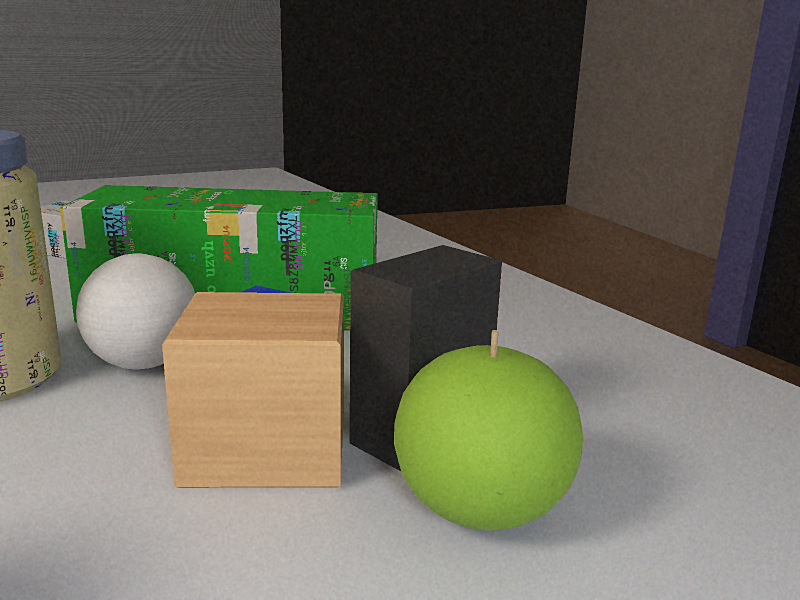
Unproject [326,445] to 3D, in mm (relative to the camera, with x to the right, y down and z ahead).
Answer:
(-30, 60, 303)

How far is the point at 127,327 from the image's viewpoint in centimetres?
37.9

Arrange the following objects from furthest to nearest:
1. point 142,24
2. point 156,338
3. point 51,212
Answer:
point 142,24 → point 51,212 → point 156,338

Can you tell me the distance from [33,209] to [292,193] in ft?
0.593

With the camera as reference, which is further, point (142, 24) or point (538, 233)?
point (538, 233)

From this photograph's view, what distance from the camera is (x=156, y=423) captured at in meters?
0.358

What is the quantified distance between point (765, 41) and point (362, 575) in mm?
2094

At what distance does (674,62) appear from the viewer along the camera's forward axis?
10.405ft

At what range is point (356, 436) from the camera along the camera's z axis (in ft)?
1.113

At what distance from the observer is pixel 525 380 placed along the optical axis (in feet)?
0.874

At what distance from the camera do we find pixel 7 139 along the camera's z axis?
1.145 ft

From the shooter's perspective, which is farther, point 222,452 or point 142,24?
point 142,24

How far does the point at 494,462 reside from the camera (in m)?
0.254

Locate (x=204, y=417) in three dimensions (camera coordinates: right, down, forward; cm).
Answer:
(-7.9, 4.7, 29.6)

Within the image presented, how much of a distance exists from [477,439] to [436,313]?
70 millimetres

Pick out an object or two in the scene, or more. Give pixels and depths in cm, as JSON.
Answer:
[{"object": "block", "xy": [256, 390], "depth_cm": 29.3}]

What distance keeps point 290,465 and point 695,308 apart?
2.419 metres

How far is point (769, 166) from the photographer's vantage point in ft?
6.506
